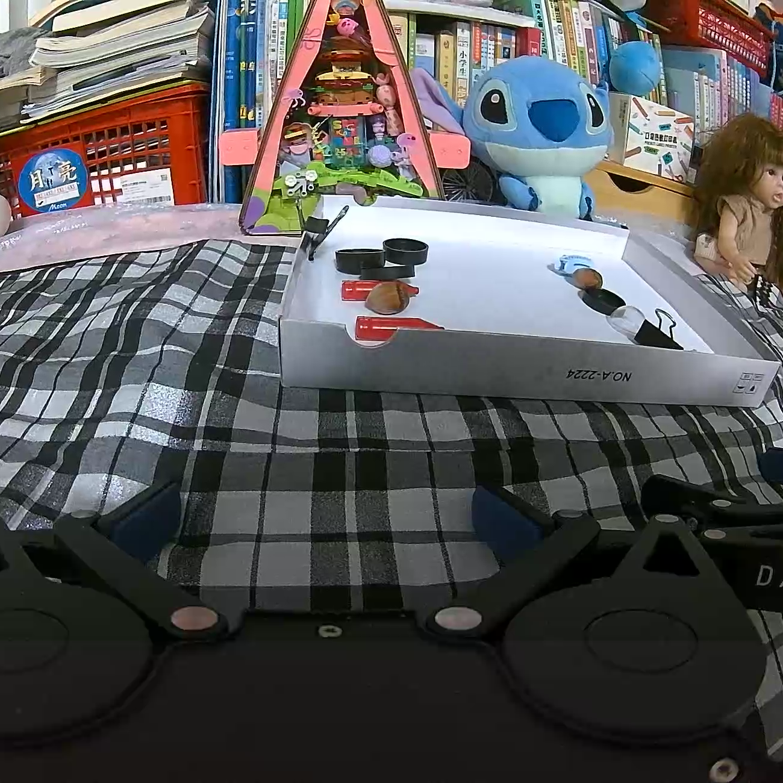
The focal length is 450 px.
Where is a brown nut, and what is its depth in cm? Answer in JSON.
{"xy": [388, 296], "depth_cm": 25.4}
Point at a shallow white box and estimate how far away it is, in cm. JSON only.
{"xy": [512, 366], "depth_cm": 18.4}
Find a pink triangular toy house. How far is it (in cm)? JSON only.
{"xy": [340, 120], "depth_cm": 33.8}
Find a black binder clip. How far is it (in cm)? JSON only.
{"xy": [656, 335], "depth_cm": 22.3}
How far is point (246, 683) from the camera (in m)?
0.05
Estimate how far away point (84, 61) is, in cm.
32.7
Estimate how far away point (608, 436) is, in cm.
17.3
